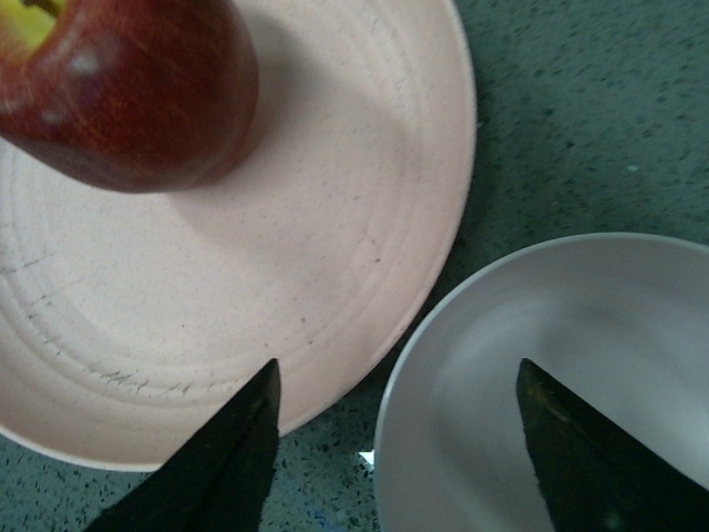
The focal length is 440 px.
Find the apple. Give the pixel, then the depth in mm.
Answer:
[134, 90], 111 mm

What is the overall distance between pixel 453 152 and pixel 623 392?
0.096 metres

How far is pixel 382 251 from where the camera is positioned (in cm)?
15.8

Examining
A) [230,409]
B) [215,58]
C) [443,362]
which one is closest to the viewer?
[230,409]

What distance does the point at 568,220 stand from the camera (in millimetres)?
156

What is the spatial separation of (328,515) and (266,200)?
0.396 feet

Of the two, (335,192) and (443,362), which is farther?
(335,192)

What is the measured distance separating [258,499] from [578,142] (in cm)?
15.4

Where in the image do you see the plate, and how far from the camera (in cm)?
(278, 255), 17.0 cm

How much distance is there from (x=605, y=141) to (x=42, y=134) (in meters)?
0.176

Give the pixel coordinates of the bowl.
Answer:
[554, 367]

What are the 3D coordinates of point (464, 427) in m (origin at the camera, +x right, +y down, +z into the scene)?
(0.037, 0.052, 0.148)

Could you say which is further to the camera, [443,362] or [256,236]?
[256,236]

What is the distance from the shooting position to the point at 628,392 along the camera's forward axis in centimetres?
14.3

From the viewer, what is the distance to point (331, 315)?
0.521 feet

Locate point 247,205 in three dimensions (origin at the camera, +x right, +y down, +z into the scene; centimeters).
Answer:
(-4.3, -2.6, 17.4)

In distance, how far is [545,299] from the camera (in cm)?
14.5

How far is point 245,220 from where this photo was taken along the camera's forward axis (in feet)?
0.571

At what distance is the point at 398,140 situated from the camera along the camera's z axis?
0.545ft

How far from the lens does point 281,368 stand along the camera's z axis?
157 mm
